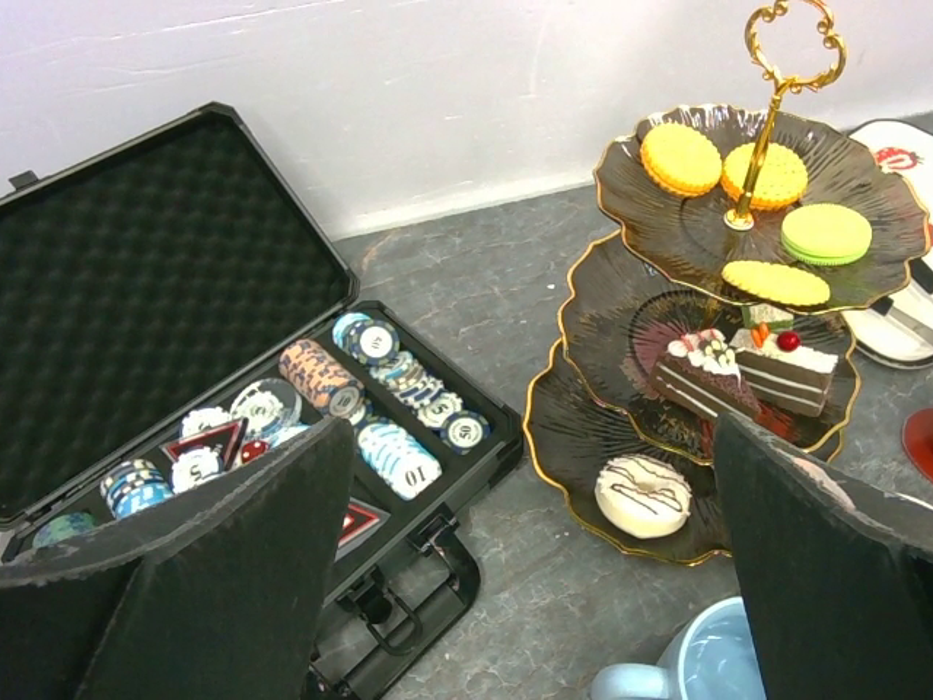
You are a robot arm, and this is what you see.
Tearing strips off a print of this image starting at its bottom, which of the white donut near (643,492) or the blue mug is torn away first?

the blue mug

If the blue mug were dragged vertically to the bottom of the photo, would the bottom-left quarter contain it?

no

